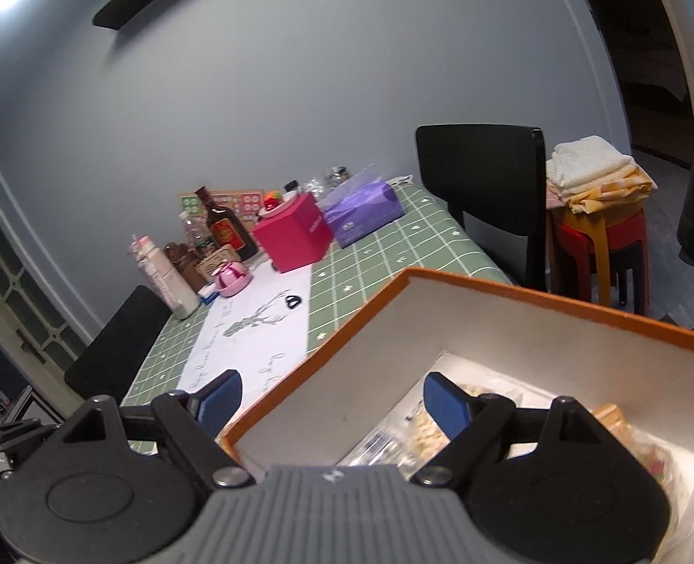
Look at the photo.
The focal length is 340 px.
Prompt: From the viewpoint of this shot, is point (x=455, y=173) under 30 cm away?
[A] No [B] Yes
Response: A

Prompt: depth check: point (x=290, y=434) beyond point (x=68, y=235)?
[A] No [B] Yes
Response: A

Prompt: Going by depth from the camera, is point (x=290, y=279) the nearer one relative to point (x=228, y=177)?
[A] Yes [B] No
Response: A

Prompt: which one is more distant point (x=374, y=12) or point (x=373, y=484)
[A] point (x=373, y=484) [B] point (x=374, y=12)
Response: B

